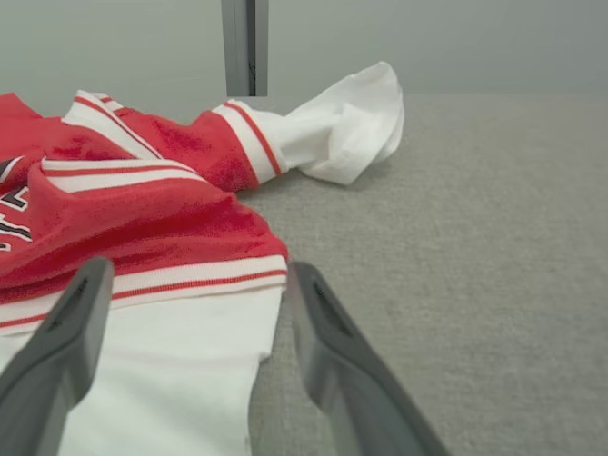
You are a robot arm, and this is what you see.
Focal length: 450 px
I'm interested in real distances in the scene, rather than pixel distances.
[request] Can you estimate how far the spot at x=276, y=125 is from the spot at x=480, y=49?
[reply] 51.2 centimetres
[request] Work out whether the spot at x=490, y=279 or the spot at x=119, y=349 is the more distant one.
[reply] The spot at x=490, y=279
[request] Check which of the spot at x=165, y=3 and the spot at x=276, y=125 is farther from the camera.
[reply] The spot at x=165, y=3
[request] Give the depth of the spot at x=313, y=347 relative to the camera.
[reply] 8.8 centimetres
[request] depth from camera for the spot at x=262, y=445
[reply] 14.5 centimetres
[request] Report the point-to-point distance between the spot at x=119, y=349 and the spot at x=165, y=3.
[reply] 59.7 centimetres
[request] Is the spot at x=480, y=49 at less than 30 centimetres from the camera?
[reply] No
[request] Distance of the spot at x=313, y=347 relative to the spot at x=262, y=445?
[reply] 7.7 centimetres
